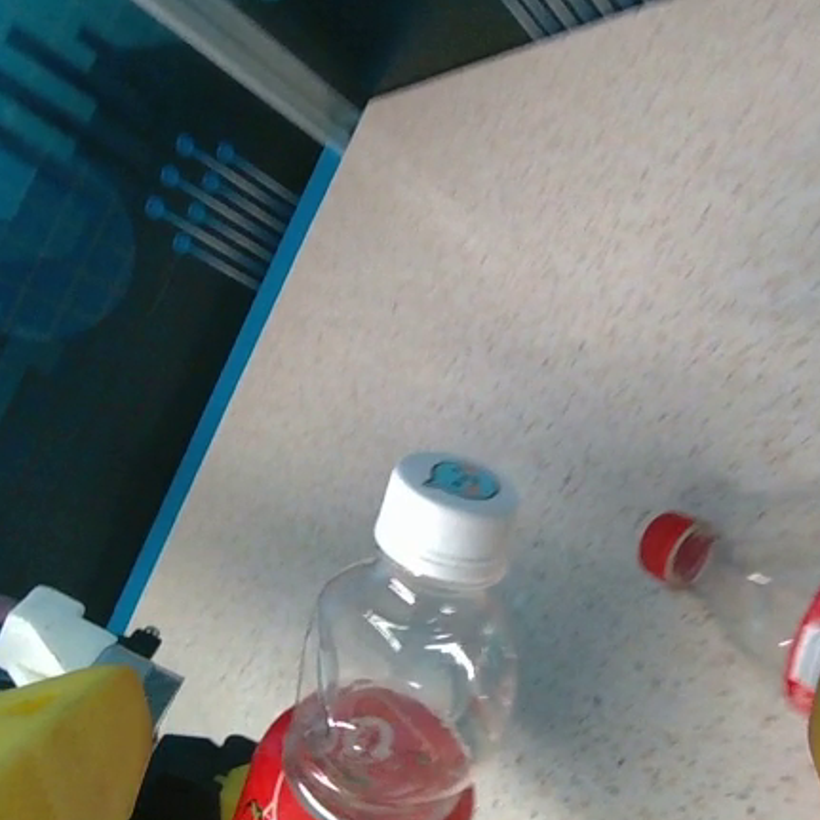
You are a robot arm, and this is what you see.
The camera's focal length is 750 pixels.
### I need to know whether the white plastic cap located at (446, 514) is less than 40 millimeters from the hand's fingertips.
no

